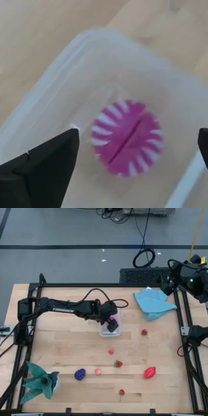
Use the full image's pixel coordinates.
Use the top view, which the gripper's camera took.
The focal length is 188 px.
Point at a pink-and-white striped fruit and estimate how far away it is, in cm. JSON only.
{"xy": [127, 146], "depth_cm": 12.5}
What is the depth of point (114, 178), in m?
0.16
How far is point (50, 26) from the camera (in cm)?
18.3
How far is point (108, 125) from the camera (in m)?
0.13
